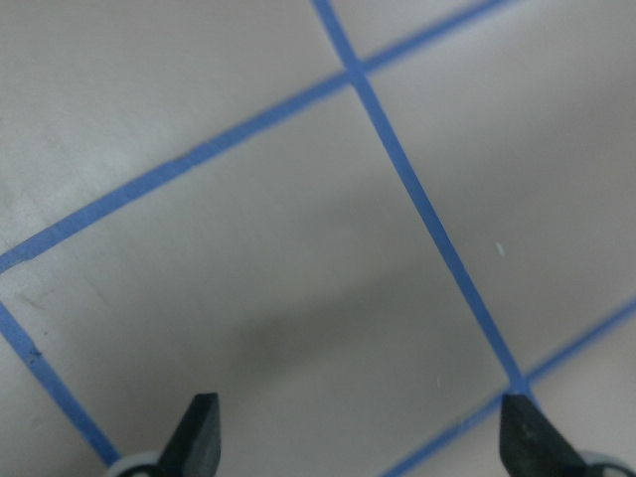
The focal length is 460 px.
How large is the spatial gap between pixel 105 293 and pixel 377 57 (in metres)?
0.212

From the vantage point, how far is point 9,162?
9.62 inches

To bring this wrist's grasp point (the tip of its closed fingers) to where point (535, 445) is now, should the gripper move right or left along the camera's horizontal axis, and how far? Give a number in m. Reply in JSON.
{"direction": "right", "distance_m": 0.045}

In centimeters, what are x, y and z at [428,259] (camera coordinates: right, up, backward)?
(6.9, -1.4, -29.9)

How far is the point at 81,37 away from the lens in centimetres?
24.6

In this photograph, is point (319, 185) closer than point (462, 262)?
Yes

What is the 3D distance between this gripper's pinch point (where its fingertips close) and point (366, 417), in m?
0.152

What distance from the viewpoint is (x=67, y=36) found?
0.244 metres

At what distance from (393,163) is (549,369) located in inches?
7.31

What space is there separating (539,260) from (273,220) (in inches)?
7.25

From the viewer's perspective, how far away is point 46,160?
0.248 meters

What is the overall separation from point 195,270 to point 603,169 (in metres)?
0.283

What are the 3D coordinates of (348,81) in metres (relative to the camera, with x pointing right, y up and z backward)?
(0.016, 0.094, -0.278)

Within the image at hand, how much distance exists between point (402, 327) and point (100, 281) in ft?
0.607

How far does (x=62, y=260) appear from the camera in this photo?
0.834 ft

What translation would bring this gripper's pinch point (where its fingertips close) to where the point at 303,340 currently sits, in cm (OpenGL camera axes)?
(-2.4, -0.5, -12.6)

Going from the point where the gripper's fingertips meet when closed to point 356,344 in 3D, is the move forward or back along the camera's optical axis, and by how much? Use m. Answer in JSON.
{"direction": "forward", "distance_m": 0.133}

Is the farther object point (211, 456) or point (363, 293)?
point (363, 293)

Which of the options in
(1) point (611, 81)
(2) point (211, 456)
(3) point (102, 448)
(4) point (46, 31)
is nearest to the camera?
(2) point (211, 456)

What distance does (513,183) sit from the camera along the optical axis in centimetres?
30.6

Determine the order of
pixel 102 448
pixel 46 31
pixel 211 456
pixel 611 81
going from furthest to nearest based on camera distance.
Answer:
pixel 611 81, pixel 102 448, pixel 46 31, pixel 211 456

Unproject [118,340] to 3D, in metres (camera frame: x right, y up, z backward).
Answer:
(-0.117, -0.059, -0.264)

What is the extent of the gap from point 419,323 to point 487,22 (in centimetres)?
19.8

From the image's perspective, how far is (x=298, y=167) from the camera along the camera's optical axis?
10.87 inches

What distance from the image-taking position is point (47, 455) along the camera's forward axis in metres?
0.262

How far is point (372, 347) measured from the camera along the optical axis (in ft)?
0.971

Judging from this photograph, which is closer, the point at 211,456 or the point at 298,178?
the point at 211,456
